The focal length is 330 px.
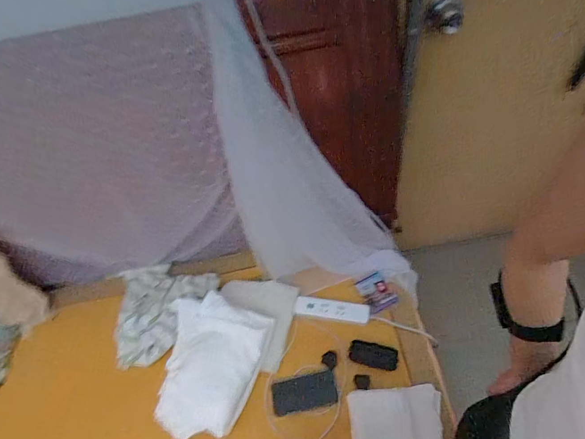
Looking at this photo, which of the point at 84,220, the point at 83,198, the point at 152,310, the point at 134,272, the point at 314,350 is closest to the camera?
the point at 83,198

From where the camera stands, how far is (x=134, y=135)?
490 millimetres

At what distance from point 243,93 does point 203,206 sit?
0.297 m

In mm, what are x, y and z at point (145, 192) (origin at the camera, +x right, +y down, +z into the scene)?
(-253, -45, 600)

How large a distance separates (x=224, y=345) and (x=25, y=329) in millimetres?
584

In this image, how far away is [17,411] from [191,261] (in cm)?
52.9

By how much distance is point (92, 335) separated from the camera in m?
0.963

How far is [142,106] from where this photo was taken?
458mm

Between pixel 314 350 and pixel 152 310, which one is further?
pixel 152 310

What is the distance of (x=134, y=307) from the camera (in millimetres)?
885

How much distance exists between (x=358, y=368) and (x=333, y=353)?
6.4cm

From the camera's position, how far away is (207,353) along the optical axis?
2.487 ft

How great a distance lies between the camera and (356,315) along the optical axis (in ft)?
2.597

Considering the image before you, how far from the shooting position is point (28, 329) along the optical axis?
936 millimetres

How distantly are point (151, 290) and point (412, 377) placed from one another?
2.240 feet

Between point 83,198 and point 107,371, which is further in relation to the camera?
point 107,371

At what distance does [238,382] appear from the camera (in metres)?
0.741

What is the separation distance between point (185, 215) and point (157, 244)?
20.0cm

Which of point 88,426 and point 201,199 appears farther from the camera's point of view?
point 88,426

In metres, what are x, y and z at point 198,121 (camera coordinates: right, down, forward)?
(-0.138, -0.144, 0.511)

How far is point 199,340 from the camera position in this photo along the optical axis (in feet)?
2.536

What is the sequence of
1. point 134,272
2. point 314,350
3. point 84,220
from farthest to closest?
point 134,272
point 314,350
point 84,220

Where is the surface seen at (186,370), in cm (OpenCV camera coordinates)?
(-23.4, 33.5, 74.2)
